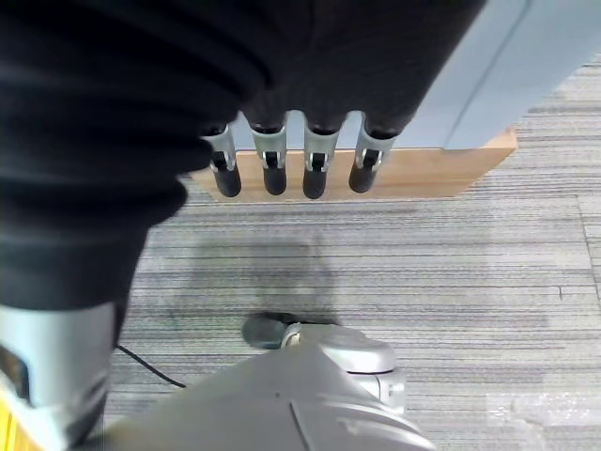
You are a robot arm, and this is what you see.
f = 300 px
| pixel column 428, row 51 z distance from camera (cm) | 7.0 |
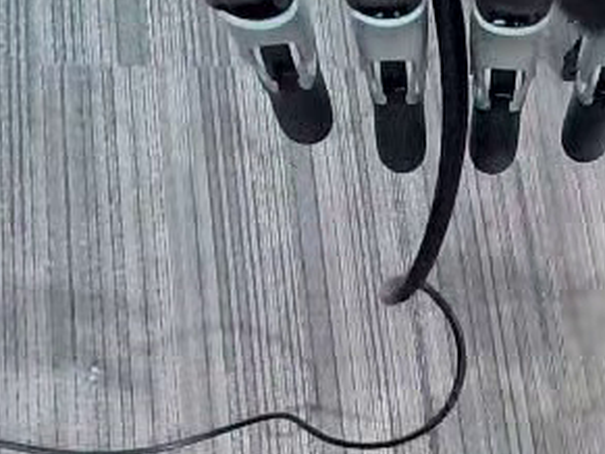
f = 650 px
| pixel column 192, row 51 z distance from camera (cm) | 70.7 |
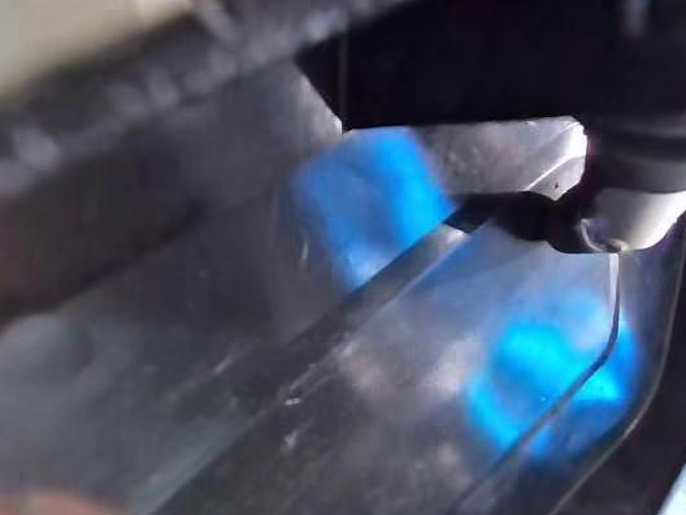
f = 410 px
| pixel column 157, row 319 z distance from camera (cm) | 7.5 |
